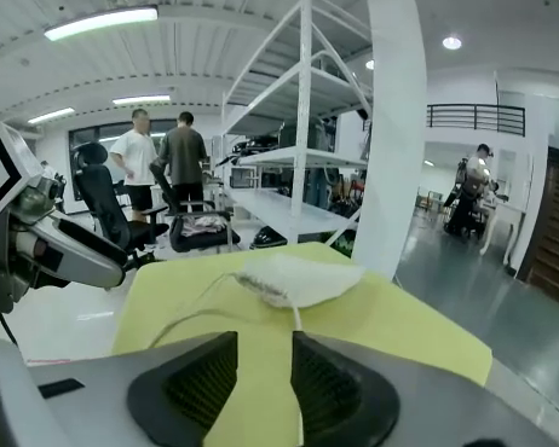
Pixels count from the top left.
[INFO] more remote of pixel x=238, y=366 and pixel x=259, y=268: Pixel x=259, y=268.
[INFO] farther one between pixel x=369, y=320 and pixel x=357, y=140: Pixel x=357, y=140.
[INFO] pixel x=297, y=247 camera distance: 25.3 inches.
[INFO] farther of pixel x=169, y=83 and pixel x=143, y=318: Pixel x=169, y=83.
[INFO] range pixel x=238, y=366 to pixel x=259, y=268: 10.8 inches.
